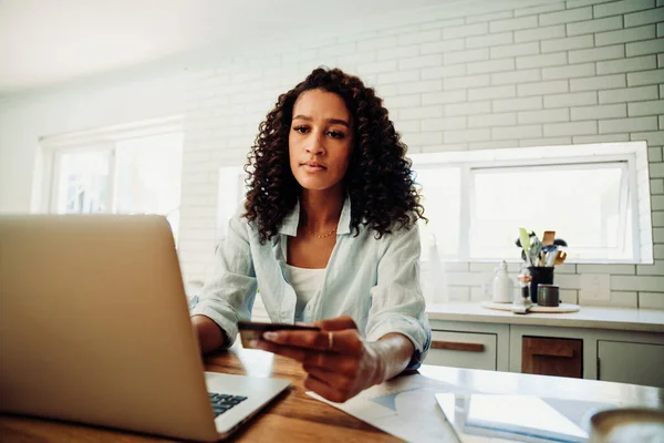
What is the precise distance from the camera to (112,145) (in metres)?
4.03

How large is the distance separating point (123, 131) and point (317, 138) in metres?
3.18

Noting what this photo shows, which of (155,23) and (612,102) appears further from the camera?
(155,23)

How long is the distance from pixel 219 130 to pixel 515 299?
88.5 inches

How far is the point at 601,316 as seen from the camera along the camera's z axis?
6.01 ft

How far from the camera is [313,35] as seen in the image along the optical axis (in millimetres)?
2994

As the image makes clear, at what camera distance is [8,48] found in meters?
3.33

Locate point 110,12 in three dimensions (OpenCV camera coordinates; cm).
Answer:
(-141, -133, 282)

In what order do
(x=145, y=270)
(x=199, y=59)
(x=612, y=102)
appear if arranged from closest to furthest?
(x=145, y=270) → (x=612, y=102) → (x=199, y=59)

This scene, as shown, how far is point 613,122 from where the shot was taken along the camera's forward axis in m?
2.26

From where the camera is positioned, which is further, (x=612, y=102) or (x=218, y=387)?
(x=612, y=102)

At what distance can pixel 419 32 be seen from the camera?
2.70 m

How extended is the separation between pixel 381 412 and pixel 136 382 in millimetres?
322

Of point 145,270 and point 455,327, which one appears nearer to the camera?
point 145,270

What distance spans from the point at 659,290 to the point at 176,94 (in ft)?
11.1

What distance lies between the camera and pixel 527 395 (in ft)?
2.27

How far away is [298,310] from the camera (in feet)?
4.22

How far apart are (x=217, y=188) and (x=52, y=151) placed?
7.41 ft

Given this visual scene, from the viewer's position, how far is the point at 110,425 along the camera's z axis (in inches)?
19.9

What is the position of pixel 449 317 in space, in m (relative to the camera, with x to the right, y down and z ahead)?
(0.51, 0.42, 1.93)

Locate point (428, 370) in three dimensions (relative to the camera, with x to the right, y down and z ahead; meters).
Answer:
(0.20, 0.31, 0.93)

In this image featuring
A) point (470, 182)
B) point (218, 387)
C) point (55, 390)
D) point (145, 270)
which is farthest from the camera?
point (470, 182)

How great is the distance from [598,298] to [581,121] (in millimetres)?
923
